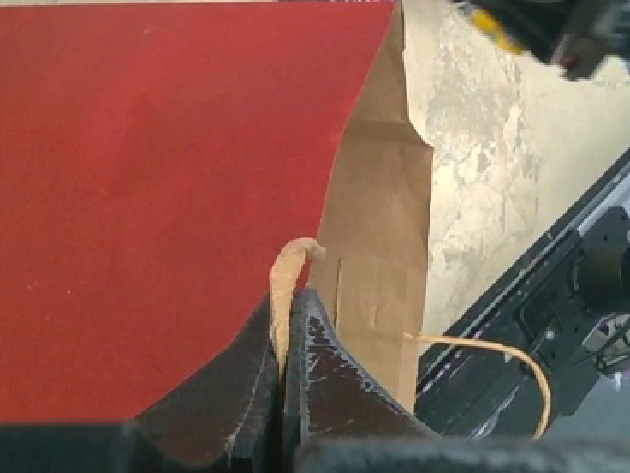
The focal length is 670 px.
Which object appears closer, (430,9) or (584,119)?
(430,9)

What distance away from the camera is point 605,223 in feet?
2.258

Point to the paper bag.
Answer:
(79, 204)

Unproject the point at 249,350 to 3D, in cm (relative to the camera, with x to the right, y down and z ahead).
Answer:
(-1.0, 1.8, 10.6)

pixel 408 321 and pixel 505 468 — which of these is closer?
pixel 505 468

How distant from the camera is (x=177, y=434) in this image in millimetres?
74

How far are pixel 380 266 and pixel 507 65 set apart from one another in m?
0.392

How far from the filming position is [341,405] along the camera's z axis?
0.085 m

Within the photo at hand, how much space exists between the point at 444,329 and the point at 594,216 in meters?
0.234

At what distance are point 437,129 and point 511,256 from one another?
0.139 m

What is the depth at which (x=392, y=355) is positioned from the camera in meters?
0.380

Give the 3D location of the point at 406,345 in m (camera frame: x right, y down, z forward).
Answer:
(0.052, 0.062, 0.385)

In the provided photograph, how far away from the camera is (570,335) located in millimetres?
634

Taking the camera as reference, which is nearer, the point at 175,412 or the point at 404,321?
the point at 175,412

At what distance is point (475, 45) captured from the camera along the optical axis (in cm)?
64.3

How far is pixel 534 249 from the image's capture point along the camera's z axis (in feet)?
2.110

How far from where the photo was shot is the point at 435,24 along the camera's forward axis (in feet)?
2.040

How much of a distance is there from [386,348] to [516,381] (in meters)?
0.268
